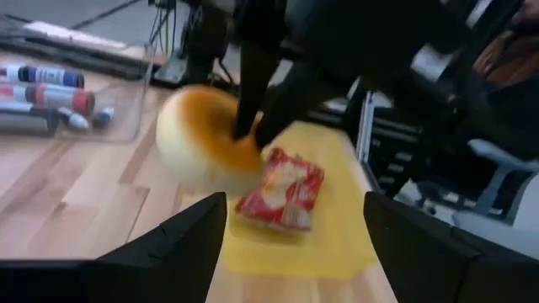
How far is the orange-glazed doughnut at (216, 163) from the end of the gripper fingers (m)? About 0.053 metres from the orange-glazed doughnut at (216, 163).
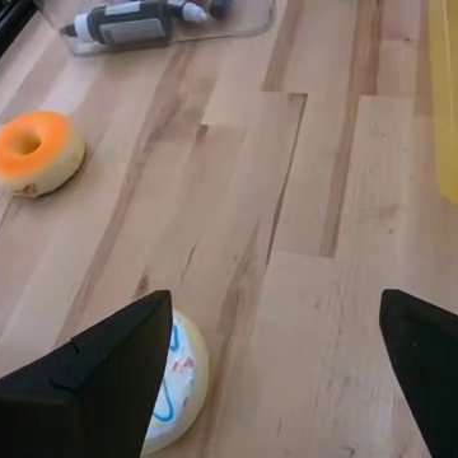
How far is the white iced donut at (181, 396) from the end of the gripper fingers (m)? About 0.137 metres from the white iced donut at (181, 396).
